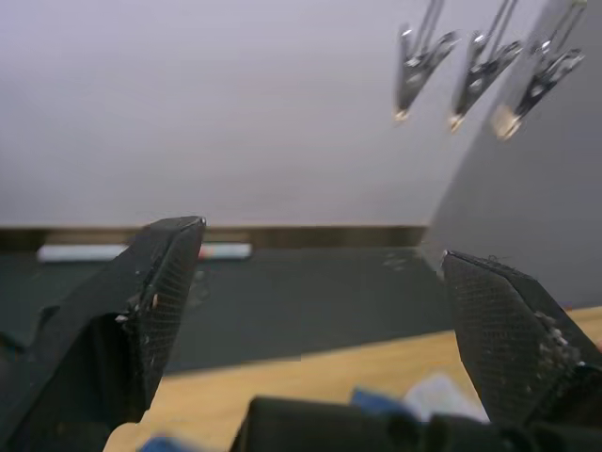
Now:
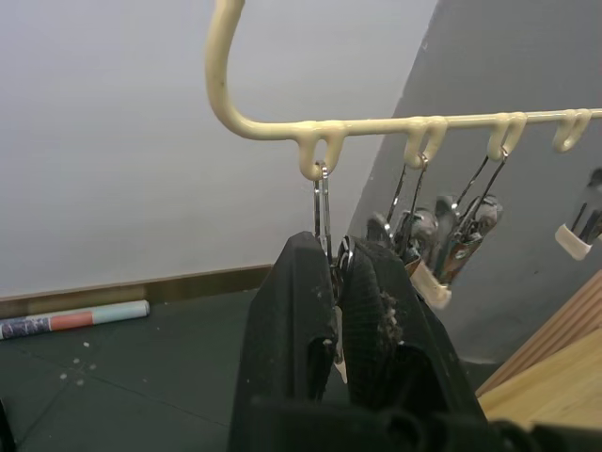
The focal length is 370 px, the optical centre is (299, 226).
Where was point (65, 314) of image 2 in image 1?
hidden
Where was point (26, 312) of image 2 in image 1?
hidden
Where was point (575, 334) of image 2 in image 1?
out of view
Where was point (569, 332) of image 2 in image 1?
out of view
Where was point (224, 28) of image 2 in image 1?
out of view
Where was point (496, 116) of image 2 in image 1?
out of view
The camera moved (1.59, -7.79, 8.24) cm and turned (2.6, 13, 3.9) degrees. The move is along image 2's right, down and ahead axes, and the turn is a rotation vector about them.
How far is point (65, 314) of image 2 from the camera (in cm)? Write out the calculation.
In image 1: hidden, so can't triangulate
Depth by eye ≈ 90.5 cm
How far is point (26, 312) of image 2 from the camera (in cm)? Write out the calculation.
In image 1: hidden, so can't triangulate
Depth by eye ≈ 85.5 cm
